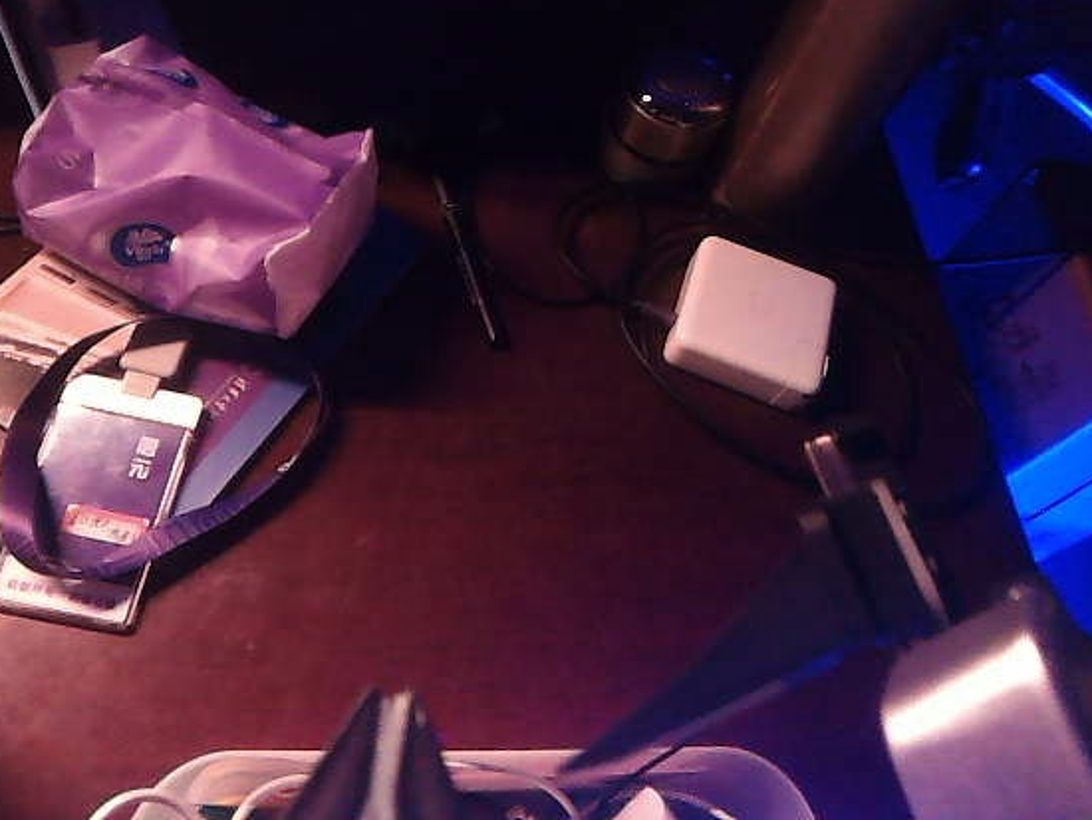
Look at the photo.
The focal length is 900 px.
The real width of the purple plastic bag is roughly 4.1 inches.
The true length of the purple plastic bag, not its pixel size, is 5.8 inches.
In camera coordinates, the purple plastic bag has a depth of 15.3 inches.
